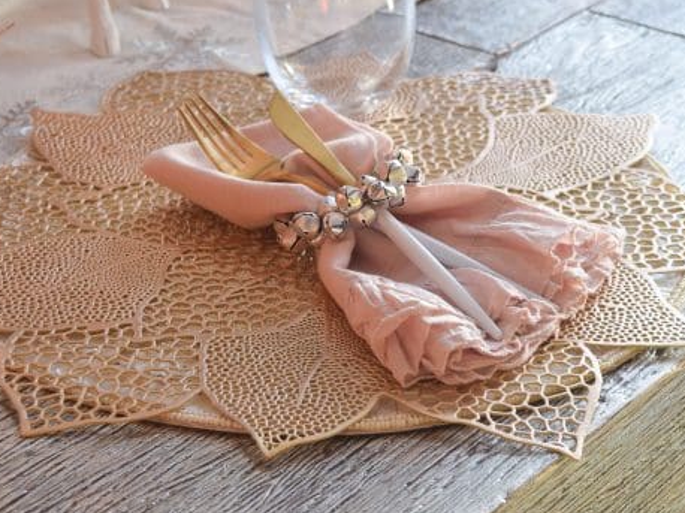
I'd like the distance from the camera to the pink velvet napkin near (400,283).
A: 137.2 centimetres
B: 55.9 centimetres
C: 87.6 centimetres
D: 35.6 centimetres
C
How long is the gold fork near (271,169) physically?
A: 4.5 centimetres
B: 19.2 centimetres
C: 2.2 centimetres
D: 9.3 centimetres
B
